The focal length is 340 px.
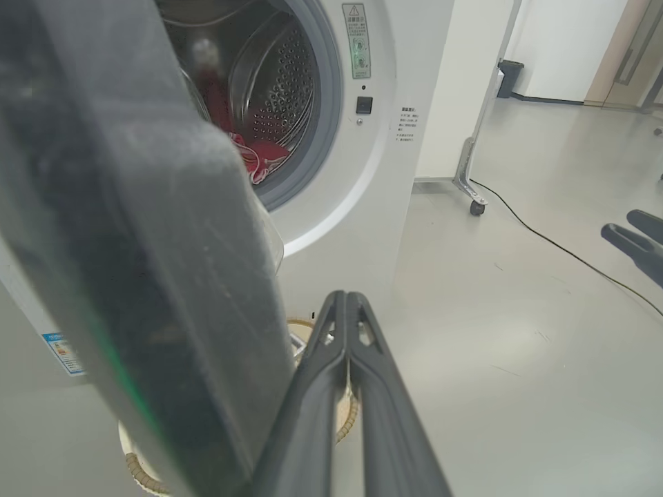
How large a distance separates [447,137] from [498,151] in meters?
0.793

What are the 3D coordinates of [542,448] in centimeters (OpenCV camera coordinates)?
(34.4, 32.7, 53.8)

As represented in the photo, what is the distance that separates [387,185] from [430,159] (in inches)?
30.77

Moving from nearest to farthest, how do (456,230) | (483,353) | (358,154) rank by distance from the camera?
(358,154)
(483,353)
(456,230)

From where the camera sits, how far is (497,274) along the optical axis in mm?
911

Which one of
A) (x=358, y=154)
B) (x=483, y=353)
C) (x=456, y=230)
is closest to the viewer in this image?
(x=358, y=154)

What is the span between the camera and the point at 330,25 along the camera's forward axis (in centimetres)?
36.2

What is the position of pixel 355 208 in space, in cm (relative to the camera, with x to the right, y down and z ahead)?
(3.4, -5.6, 49.8)

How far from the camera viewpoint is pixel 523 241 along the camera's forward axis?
1.058m

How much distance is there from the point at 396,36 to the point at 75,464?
705 mm

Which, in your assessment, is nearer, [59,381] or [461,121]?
[59,381]

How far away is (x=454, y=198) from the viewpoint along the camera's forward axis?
125.9cm

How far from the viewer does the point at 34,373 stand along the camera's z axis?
576mm

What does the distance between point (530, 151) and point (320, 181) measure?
1.798 meters

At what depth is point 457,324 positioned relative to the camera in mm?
748

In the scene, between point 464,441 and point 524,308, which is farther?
point 524,308

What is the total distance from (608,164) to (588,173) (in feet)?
1.037

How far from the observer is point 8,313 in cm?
67.4

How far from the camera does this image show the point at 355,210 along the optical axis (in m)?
0.501

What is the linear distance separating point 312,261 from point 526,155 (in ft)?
5.575

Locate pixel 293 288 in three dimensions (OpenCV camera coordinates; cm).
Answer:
(-6.4, 6.9, 56.6)

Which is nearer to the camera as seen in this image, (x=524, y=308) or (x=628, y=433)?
(x=628, y=433)

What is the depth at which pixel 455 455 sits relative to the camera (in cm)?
52.2
